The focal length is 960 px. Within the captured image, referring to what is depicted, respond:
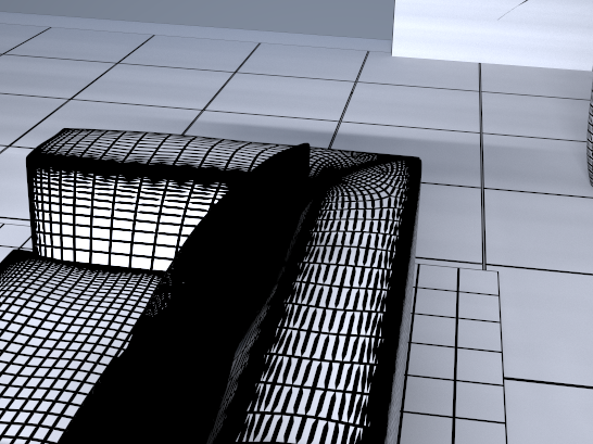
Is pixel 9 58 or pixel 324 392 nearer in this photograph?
pixel 324 392

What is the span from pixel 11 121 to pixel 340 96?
1.45m

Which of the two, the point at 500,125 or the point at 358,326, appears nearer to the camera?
the point at 358,326

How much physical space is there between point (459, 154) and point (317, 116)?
2.29 feet

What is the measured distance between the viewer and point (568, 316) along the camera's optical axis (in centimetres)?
265

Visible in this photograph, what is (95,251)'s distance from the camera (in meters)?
2.23

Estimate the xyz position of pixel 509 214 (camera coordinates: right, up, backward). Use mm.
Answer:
(732, 26, -3261)

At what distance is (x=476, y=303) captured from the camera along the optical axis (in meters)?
2.70

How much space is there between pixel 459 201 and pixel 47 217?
1.61 metres

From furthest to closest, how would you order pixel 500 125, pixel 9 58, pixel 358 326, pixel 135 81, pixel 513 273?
pixel 9 58, pixel 135 81, pixel 500 125, pixel 513 273, pixel 358 326

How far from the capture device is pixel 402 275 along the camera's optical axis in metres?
1.70

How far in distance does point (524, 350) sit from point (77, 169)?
1.22 metres

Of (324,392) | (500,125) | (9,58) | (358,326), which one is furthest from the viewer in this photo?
(9,58)

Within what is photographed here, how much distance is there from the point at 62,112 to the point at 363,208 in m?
2.48

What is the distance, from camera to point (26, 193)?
10.9ft

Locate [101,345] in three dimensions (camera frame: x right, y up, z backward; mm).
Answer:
(-382, -241, -1932)

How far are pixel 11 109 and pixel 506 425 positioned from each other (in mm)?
2723

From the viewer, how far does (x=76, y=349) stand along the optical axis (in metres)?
1.92

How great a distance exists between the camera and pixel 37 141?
3779 mm

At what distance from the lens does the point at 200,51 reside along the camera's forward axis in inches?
199

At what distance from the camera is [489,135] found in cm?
398

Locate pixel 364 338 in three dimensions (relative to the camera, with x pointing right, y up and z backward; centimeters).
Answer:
(11, -18, -151)

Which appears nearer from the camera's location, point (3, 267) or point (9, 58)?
point (3, 267)
